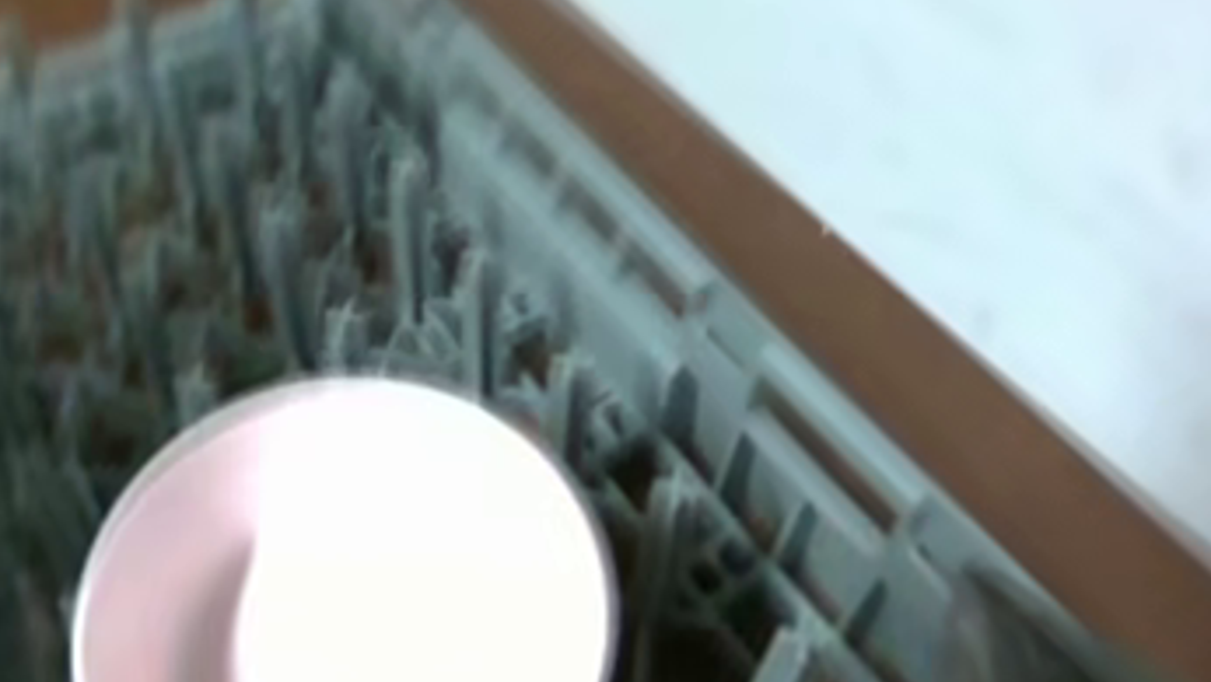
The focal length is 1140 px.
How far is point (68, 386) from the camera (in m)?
0.44
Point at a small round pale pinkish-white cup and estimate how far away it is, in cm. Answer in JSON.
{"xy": [348, 606], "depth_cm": 30.1}
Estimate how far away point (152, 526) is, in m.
0.29
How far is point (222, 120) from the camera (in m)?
0.55
